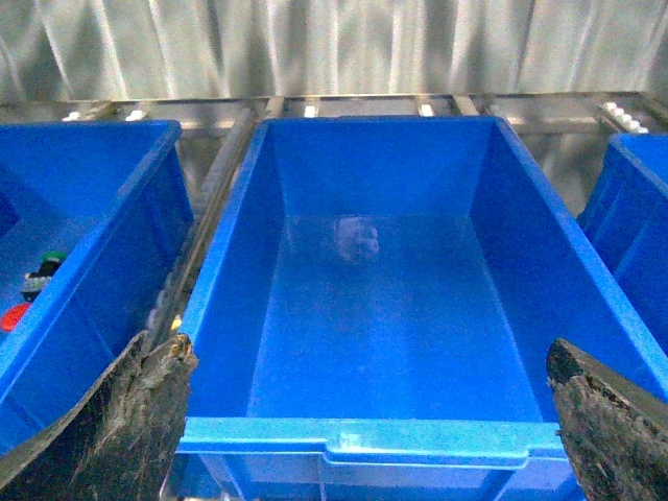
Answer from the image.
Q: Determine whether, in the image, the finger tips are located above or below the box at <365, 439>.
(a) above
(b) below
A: (a) above
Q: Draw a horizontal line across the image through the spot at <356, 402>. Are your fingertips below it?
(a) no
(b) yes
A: (a) no
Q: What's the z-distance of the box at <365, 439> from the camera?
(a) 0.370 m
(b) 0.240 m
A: (b) 0.240 m
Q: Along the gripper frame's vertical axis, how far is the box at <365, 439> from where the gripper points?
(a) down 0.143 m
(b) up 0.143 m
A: (a) down 0.143 m
